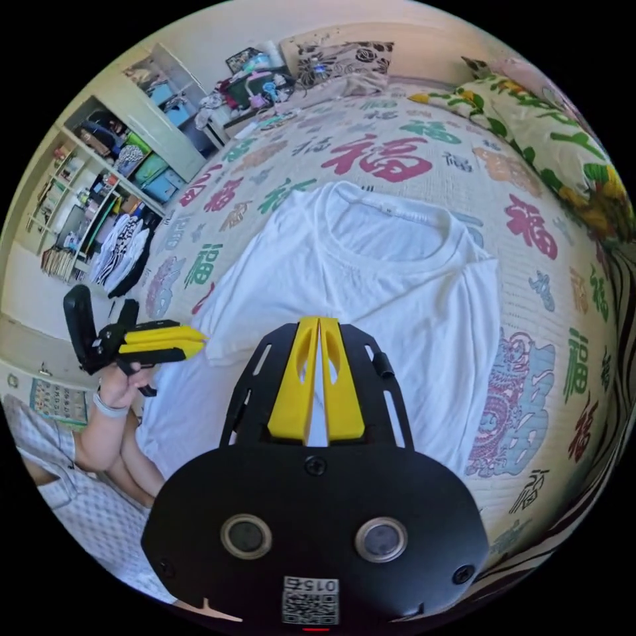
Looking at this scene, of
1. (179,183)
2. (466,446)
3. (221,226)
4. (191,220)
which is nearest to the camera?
(466,446)

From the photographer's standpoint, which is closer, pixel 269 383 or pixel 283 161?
pixel 269 383

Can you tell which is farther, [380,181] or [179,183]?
[179,183]

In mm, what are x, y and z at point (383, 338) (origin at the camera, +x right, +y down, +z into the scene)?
(69, 17, 192)

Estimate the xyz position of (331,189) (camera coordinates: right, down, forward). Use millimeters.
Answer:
(21, -223, 267)

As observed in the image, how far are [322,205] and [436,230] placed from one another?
17.8 centimetres

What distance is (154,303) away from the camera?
0.37m

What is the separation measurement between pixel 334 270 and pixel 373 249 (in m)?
0.06

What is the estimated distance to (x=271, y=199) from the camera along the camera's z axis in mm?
315

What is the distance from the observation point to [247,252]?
28.8 centimetres

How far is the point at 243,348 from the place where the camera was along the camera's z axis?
241 millimetres

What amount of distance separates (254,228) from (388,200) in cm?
23.2

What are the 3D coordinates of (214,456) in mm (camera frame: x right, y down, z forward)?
(-33, 42, 44)

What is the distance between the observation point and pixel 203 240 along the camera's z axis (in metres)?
0.36

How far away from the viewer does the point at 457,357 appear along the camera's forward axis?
0.16 meters

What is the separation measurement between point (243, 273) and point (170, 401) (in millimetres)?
282

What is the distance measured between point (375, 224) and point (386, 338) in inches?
6.19

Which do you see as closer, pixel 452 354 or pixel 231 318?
pixel 452 354

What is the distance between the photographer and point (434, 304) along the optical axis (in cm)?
18.3

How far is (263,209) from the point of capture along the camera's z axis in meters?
0.31

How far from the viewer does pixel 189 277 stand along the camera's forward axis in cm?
33.8

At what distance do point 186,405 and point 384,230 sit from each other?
1.358 ft

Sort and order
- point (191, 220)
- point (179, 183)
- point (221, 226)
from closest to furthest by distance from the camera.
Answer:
1. point (221, 226)
2. point (191, 220)
3. point (179, 183)
